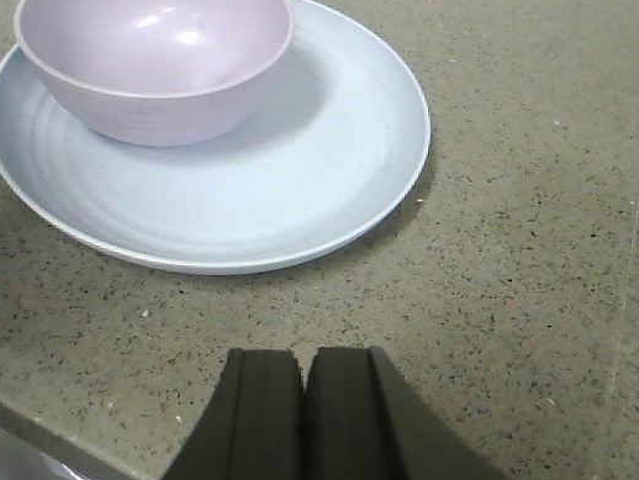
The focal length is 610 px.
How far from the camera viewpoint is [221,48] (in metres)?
0.357

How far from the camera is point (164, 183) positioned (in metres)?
0.301

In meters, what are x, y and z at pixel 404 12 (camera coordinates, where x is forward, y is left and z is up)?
(0.446, -0.061, 0.166)

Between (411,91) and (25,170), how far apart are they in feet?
0.664

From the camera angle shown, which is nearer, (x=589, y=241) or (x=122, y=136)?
(x=122, y=136)

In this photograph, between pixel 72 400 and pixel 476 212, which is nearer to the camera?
pixel 72 400

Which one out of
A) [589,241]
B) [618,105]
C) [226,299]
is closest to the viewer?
[226,299]

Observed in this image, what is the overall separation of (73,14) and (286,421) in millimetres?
306

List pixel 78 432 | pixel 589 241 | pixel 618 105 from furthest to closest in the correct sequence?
pixel 618 105, pixel 589 241, pixel 78 432

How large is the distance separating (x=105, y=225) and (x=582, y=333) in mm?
224

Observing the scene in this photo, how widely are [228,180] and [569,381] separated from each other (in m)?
0.183

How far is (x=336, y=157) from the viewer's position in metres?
0.329

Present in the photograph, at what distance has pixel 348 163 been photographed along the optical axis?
327mm

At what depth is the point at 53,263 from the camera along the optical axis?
0.880 feet

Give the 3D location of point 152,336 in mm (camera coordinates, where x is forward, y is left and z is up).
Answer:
(254, 69, -40)

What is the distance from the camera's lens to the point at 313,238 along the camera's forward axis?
0.282 meters

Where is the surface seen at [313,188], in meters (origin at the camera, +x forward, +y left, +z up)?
(0.313, 0.003, 0.027)

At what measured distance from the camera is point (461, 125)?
370 millimetres

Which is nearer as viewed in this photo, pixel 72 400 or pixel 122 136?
pixel 72 400

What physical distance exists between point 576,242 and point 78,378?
24.8 cm

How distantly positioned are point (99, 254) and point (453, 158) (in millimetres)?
198

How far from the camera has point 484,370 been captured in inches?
10.50

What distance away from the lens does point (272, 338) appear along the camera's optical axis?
0.855ft
